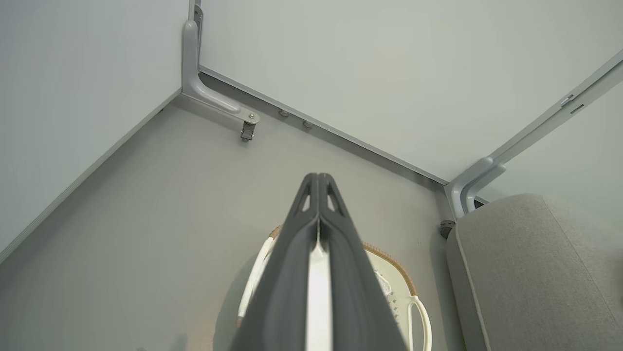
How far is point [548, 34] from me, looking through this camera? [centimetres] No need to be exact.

about 51 cm

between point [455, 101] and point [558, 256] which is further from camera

point [455, 101]

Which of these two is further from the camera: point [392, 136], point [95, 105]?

point [392, 136]

